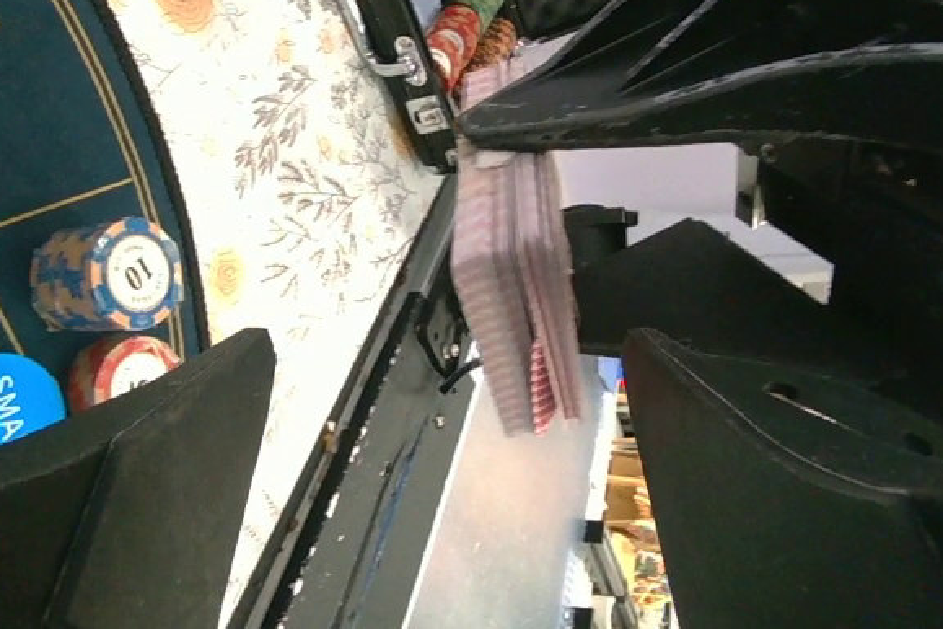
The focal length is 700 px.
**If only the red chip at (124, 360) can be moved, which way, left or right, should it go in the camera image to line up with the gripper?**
Right

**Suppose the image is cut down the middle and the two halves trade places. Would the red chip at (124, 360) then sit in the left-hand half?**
No

